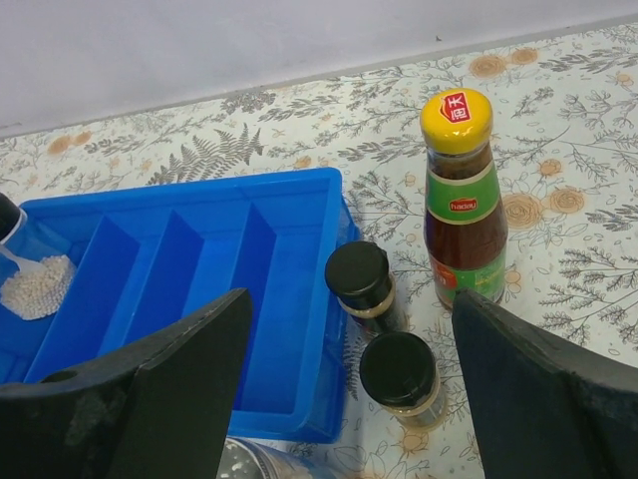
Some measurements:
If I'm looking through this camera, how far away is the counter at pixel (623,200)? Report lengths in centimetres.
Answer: It's about 34.2 cm away.
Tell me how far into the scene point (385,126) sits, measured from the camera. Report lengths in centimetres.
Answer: Looks like 47.7 cm.
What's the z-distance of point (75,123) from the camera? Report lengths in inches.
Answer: Its depth is about 28.6 in.
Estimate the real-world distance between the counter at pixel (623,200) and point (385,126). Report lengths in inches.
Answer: Approximately 9.6 in.
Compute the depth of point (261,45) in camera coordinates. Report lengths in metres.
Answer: 0.568 m, roughly.
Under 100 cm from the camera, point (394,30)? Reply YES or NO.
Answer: YES
